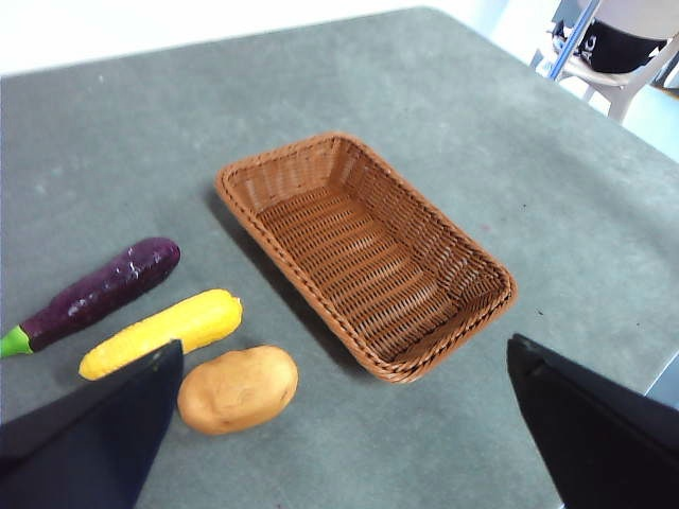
Seen from the reverse side of a transparent slide of this photo, which side of the tan potato is the purple eggplant on: left or right?
Right
Asked which side of the tan potato the purple eggplant is on, which answer would be the truth, right or left?
Left
If this image loads line by line from the bottom up, which of the purple eggplant or the tan potato appears on screen first?
The tan potato
